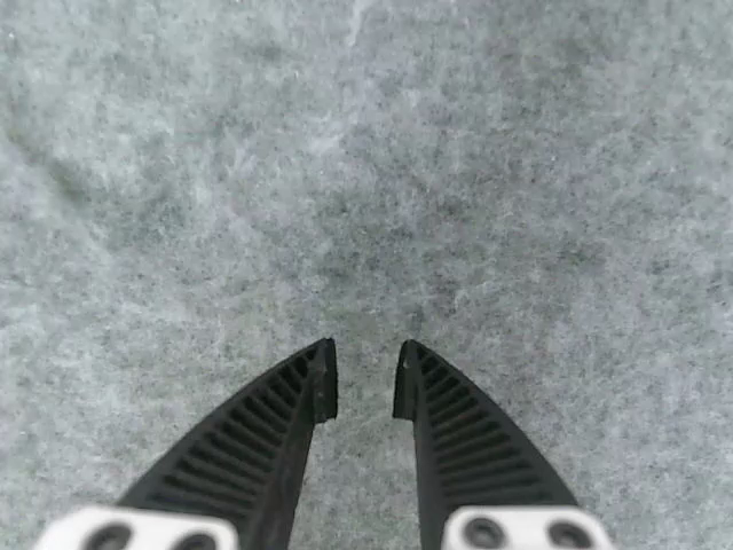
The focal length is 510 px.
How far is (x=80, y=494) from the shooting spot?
139mm

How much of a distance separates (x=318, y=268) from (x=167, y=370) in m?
0.048

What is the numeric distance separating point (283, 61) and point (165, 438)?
0.104 m

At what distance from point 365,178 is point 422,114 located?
0.073ft

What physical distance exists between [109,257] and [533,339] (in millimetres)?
115

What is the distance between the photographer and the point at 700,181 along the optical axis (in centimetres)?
14.4

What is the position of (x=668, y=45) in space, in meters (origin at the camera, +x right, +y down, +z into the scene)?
(0.078, -0.062, 0.139)

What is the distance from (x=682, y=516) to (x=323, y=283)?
0.412ft

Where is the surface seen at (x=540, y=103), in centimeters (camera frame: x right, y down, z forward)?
(4.3, -4.6, 13.8)

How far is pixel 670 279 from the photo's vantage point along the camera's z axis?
0.146 m

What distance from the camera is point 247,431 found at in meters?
0.095

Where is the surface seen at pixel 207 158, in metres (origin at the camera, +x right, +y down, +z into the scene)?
(-0.044, -0.030, 0.133)

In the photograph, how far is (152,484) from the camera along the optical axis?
0.258 ft

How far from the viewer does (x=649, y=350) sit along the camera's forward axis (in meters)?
0.147

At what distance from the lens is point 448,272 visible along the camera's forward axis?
14.1 centimetres

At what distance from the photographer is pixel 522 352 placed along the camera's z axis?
5.68 inches

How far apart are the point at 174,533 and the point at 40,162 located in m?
0.106

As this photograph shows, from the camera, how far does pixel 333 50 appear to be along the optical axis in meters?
0.133
